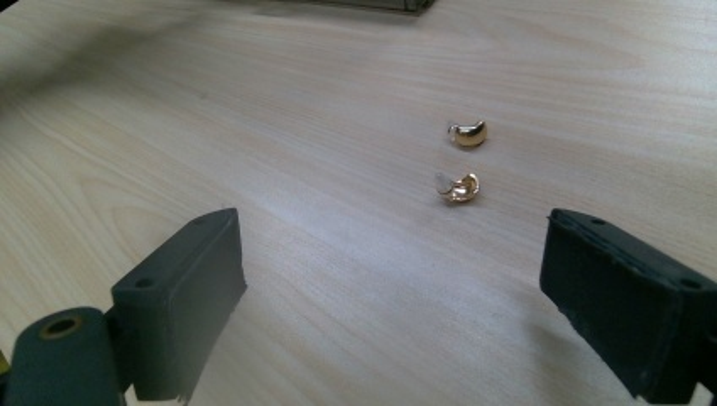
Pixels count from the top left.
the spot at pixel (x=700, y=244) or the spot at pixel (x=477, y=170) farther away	the spot at pixel (x=477, y=170)
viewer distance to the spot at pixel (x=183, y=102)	221 millimetres
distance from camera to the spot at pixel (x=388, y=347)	116 millimetres
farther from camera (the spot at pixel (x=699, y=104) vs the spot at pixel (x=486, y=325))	the spot at pixel (x=699, y=104)
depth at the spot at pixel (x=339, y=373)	116 millimetres
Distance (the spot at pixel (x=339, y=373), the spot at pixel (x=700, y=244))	117 millimetres
